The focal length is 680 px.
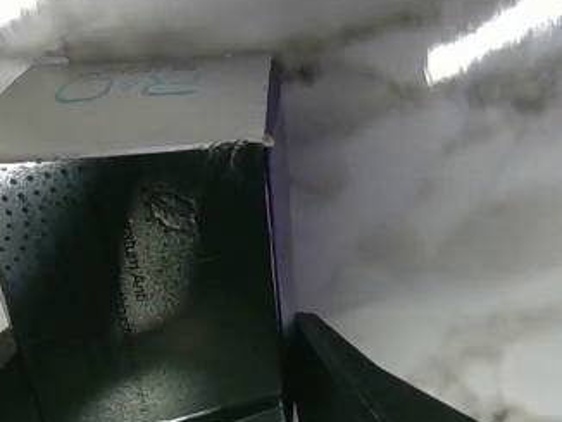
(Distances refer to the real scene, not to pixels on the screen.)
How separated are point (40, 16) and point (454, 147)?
3.28 inches

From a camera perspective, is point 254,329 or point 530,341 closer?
point 254,329

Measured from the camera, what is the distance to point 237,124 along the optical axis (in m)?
0.103

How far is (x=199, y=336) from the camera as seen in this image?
0.113m

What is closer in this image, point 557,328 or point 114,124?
point 114,124

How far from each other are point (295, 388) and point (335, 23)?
0.069 metres

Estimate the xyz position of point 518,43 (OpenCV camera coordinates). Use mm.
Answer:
(41, -29, 126)

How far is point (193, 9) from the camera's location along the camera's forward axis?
12.5cm

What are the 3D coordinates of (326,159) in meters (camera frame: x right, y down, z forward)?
(0.009, -0.010, 0.138)

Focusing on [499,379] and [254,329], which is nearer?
[254,329]

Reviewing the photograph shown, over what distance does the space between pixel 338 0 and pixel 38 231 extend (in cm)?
6.6

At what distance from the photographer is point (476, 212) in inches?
5.62

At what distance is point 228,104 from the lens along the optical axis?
4.30 inches

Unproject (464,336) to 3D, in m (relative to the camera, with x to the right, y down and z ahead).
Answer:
(0.041, 0.029, 0.158)

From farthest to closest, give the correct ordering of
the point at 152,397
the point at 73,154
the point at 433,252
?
1. the point at 433,252
2. the point at 152,397
3. the point at 73,154

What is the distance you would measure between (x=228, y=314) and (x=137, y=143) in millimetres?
32

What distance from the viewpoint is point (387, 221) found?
0.145 m

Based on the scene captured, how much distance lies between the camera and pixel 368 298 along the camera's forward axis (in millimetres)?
154

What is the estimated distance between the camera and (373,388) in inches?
3.90

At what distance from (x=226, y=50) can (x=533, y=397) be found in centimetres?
10.9

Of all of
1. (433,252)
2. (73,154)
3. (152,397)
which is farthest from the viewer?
(433,252)

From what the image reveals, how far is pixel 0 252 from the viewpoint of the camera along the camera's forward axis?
0.345ft

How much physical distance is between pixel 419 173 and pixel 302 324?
38 millimetres
